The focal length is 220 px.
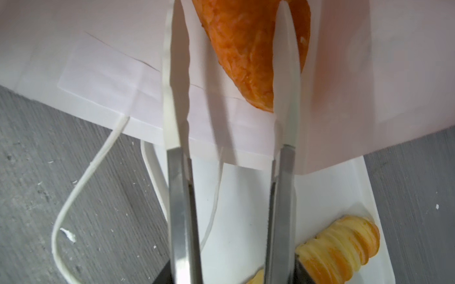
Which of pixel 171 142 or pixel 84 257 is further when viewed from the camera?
pixel 84 257

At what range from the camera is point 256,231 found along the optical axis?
0.219m

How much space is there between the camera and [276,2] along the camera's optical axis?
0.132m

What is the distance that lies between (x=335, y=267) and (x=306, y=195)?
70mm

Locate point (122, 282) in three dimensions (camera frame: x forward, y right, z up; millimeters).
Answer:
(184, -86, -110)

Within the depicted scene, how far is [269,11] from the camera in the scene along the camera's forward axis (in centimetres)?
13.1

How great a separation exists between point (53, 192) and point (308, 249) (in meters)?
0.230

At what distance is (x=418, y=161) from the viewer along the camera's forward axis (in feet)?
0.997

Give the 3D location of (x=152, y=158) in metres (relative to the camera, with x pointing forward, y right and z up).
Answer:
(0.185, -0.063, -0.013)

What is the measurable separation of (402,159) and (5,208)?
0.423m

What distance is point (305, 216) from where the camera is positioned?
238 millimetres

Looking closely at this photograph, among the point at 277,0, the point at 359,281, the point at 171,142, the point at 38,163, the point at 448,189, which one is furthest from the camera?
the point at 448,189

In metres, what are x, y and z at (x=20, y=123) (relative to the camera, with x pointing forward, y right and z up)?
(0.164, -0.150, 0.013)

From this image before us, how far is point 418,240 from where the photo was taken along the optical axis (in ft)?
0.996

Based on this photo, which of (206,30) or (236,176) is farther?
(236,176)

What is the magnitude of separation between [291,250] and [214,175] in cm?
13.3

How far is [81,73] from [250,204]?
0.179m

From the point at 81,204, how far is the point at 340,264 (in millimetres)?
241

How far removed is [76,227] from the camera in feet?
0.571

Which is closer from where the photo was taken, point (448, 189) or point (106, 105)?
point (106, 105)

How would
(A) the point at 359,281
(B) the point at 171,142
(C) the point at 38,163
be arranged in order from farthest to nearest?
1. (A) the point at 359,281
2. (C) the point at 38,163
3. (B) the point at 171,142

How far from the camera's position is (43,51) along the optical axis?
0.167 metres

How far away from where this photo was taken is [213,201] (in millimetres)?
205
